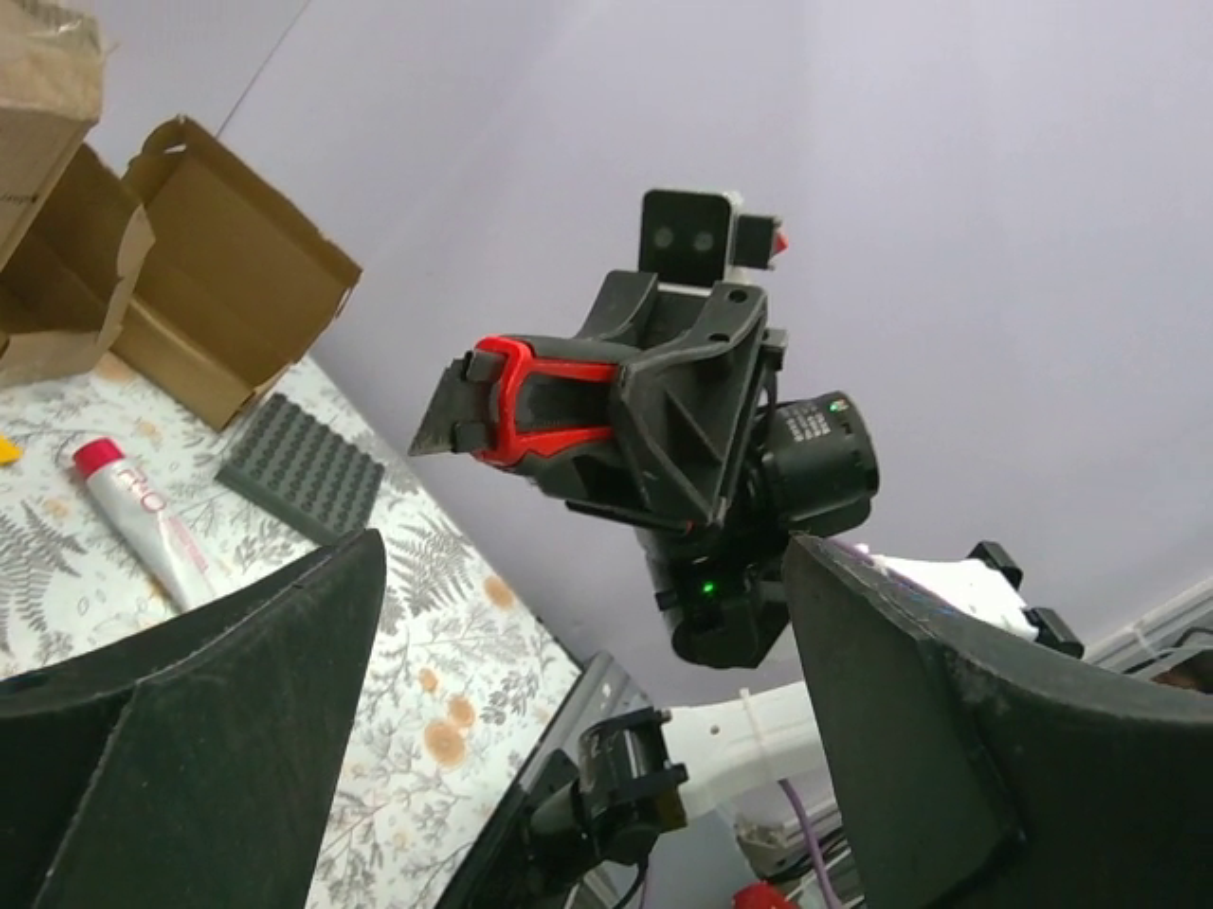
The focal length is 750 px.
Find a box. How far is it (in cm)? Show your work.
Pixel: (241, 283)
Endpoints: (129, 360), (273, 189)
Size in pixels = sqrt((273 - 129)^2 + (360 - 189)^2) = 224 px
Actual size ≈ 18.3 cm
Distance from the camera = focal length * actual size / size in pixels = 750 * 18.3 / 224 = 61.3 cm
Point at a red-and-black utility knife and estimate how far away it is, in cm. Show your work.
Pixel: (520, 398)
Endpoints: (510, 470), (532, 338)
Size in pixels = sqrt((532 - 510)^2 + (470 - 338)^2) = 134 px
Actual size ≈ 2.9 cm
Distance from the camera = focal length * actual size / size in pixels = 750 * 2.9 / 134 = 16.2 cm
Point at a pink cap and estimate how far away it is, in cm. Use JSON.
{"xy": [95, 455], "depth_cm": 49.0}
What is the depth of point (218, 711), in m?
0.084
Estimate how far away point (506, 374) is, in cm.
15.0
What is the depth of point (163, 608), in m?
0.482
